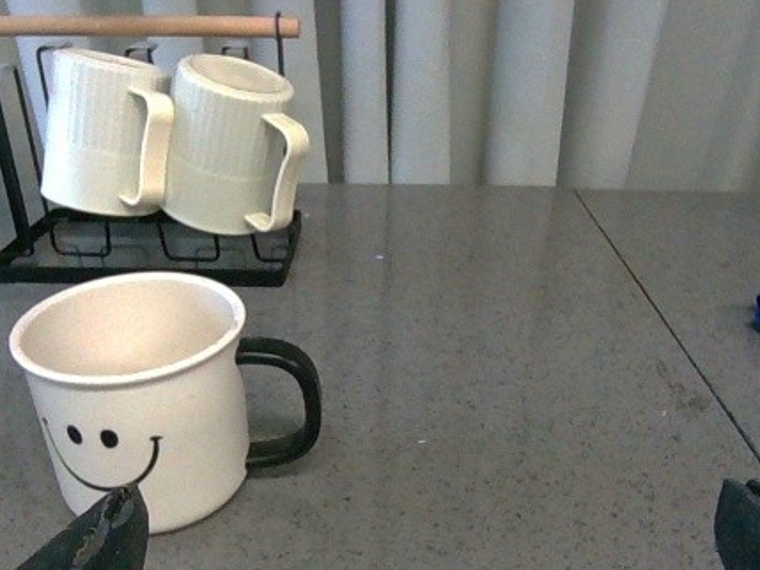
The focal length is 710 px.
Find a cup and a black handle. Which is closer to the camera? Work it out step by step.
Cup: at (146, 376), depth ~ 26.2 cm
Black handle: at (255, 349), depth ~ 30.2 cm
Compare the depths: 26.2 < 30.2
Answer: cup
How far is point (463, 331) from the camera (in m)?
0.462
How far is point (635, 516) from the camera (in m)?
0.316
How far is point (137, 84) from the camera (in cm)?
44.5
